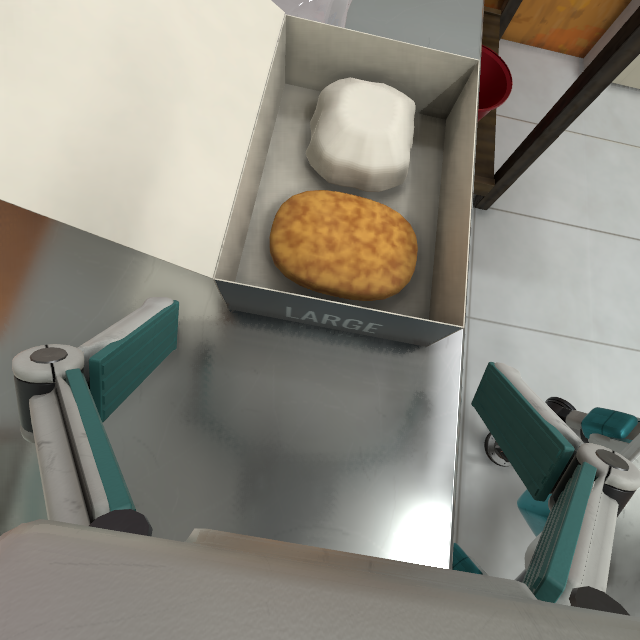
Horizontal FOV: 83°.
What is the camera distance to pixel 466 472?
980 mm

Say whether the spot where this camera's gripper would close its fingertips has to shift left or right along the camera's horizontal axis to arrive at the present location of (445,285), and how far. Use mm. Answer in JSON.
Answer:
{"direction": "right", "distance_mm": 66}

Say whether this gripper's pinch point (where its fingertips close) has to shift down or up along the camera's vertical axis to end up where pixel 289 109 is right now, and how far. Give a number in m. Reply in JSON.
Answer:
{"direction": "up", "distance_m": 0.164}

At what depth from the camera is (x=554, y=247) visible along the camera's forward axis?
1.201 m

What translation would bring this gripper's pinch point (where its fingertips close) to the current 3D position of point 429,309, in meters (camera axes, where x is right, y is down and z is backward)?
(0.063, -0.022, -0.055)

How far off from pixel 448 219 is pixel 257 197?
0.121 meters

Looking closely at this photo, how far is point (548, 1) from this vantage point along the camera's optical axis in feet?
4.254

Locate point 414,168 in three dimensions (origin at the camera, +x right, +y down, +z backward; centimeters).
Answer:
(6.6, -10.6, -25.3)

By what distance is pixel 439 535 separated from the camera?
0.633 feet

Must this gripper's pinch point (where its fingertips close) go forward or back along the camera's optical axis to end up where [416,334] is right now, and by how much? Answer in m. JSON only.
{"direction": "forward", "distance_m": 0.027}

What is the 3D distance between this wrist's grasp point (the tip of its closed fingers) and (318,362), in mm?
41

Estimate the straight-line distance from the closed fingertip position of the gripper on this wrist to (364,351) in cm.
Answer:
4.9

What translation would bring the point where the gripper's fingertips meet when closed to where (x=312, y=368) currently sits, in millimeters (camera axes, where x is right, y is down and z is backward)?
(-10, 12, -38)

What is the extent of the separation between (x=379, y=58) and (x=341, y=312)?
0.173 m

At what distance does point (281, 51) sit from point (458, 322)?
197 millimetres

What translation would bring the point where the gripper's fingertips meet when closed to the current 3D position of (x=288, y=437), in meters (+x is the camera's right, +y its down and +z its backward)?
(-0.023, 0.048, -0.027)

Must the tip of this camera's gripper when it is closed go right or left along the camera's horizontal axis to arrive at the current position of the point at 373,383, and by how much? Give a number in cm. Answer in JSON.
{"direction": "right", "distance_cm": 2.6}

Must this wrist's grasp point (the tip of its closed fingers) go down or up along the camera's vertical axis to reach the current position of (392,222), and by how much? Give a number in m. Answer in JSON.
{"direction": "up", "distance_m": 0.074}

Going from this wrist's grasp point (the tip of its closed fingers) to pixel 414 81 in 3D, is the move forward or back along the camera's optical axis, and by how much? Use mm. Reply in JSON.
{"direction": "forward", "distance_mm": 72}

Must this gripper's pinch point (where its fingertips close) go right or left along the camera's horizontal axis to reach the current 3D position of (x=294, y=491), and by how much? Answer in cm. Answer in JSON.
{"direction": "left", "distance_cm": 1.9}
